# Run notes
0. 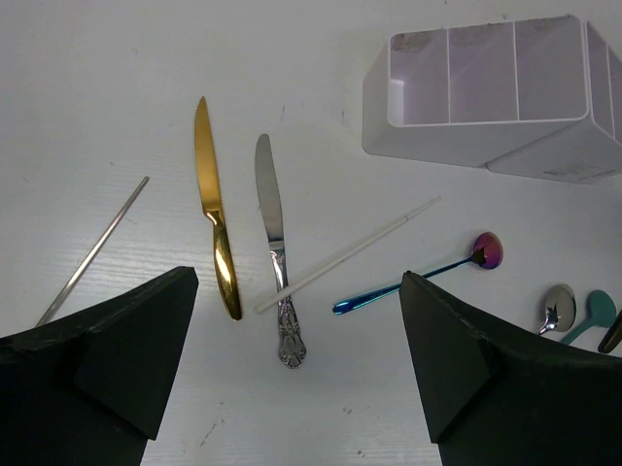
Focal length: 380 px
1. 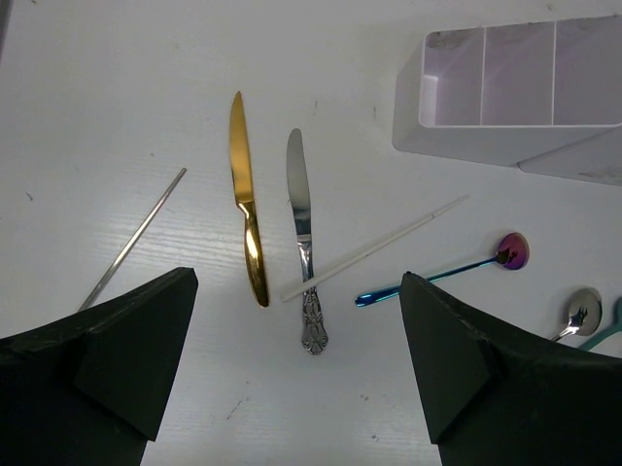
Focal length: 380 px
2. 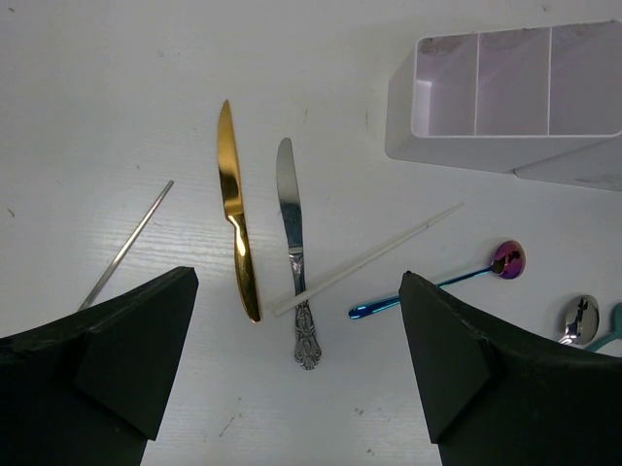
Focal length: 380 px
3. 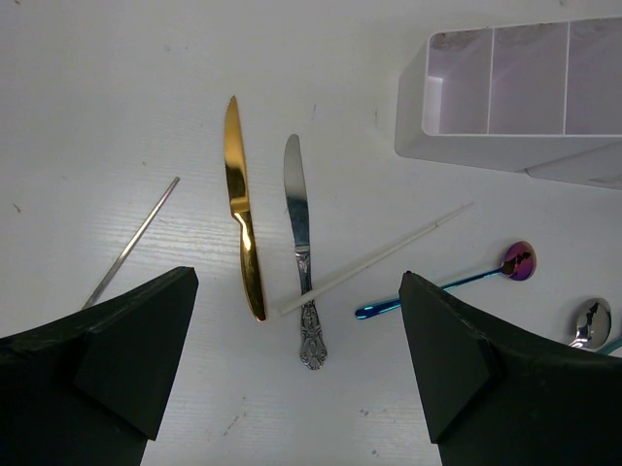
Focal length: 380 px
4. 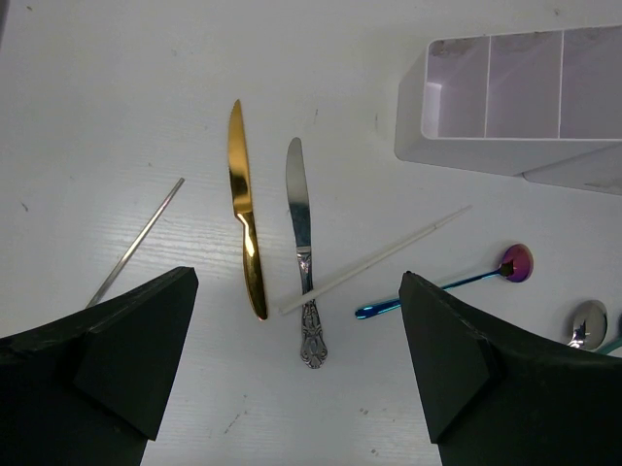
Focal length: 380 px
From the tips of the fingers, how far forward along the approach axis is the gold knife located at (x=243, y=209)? about 17.4cm
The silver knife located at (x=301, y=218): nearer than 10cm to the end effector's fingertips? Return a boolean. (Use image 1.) false
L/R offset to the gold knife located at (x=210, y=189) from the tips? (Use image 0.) 9.1cm to the left
